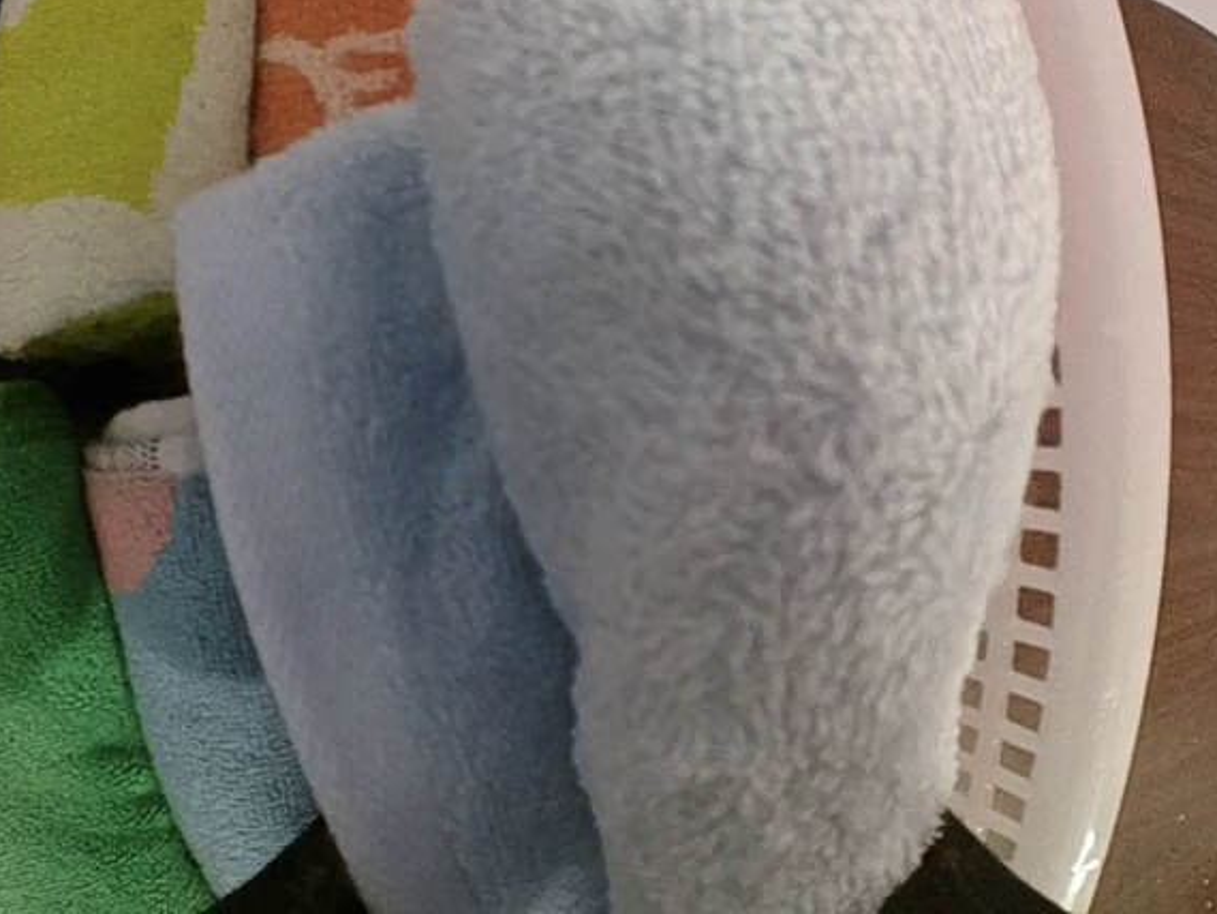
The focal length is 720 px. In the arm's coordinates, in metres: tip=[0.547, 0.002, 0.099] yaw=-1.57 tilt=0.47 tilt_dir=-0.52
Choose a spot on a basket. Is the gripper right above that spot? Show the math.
Basket: pixel (1053, 690)
Spot straight below the gripper: (550, 622)
Gap right in the picture: about 0.071 m
Gap up in the picture: about 0.007 m (measured in the arm's xy plane; from this camera angle, the point appears below the landing spot)
Picture right, in the arm's axes = (cos(yaw), sin(yaw)) = (cos(-1.57), sin(-1.57)) = (0.001, -1.000)
Picture up, in the arm's axes = (-sin(yaw), cos(yaw)) = (1.000, 0.001)
Move = gap right * picture right + gap up * picture up = 0.071 * (0.001, -1.000) + 0.007 * (1.000, 0.001) = (0.007, -0.071) m
Goal = tip + move = (0.547, 0.002) + (0.007, -0.071) = (0.554, -0.069) m
Length of the move = sqrt(0.007^2 + (-0.071)^2) = 0.071 m
Lined up (within 0.02 m)? 0.071 >= 0.02, so no
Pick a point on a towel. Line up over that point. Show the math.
Towel: pixel (37, 666)
Spot straight below the gripper: (550, 622)
Gap right in the picture: about -0.098 m
Gap up in the picture: about 0.011 m (measured in the arm's xy plane; from this camera angle, the point appears below the landing spot)
Picture right, in the arm's axes = (cos(yaw), sin(yaw)) = (cos(-1.57), sin(-1.57)) = (0.001, -1.000)
Picture up, in the arm's axes = (-sin(yaw), cos(yaw)) = (1.000, 0.001)
Move = gap right * picture right + gap up * picture up = -0.098 * (0.001, -1.000) + 0.011 * (1.000, 0.001) = (0.011, 0.098) m
Goal = tip + move = (0.547, 0.002) + (0.011, 0.098) = (0.558, 0.100) m
Length of the move = sqrt(0.011^2 + 0.098^2) = 0.099 m
Lined up before the move (within 0.02 m)? 0.099 >= 0.02, so no
